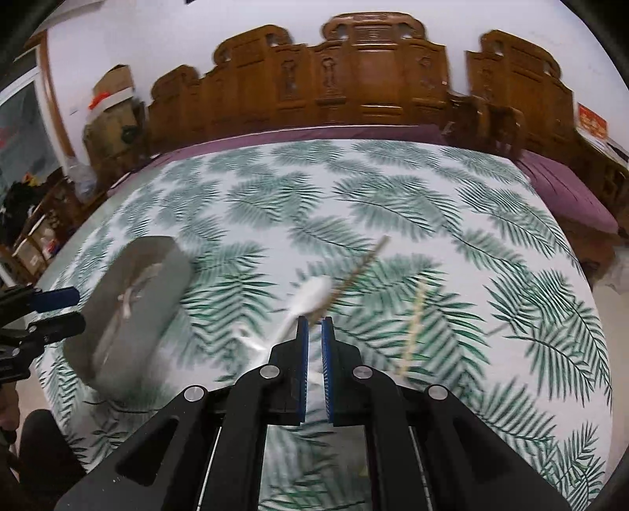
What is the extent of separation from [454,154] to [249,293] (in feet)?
1.73

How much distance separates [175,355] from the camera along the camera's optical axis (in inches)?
8.34

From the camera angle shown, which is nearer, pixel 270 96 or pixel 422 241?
pixel 422 241

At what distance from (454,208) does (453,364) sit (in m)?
0.24

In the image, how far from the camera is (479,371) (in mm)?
157

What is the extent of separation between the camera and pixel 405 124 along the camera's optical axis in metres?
0.97

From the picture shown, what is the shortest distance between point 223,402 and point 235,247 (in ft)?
0.88

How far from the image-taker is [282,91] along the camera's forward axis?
1065mm

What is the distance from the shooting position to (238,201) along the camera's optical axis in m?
0.41

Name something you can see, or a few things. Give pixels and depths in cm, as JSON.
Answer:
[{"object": "tablecloth", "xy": [393, 189], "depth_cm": 36.3}, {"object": "white spoon", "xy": [311, 295], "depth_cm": 23.7}, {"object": "light chopstick", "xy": [413, 326], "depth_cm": 20.1}, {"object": "dark chopstick", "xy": [362, 263], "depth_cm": 26.3}]

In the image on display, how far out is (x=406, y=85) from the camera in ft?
2.83

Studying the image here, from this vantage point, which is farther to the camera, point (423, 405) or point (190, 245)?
point (190, 245)

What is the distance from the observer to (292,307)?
236 millimetres

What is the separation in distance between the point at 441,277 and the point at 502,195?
0.26 meters

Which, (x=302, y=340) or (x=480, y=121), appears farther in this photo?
(x=480, y=121)

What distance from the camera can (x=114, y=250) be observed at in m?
0.39

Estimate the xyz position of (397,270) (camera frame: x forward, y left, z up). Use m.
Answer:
(0.249, -0.090, -0.006)

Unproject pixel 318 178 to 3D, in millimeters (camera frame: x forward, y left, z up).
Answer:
(423, -10, 159)
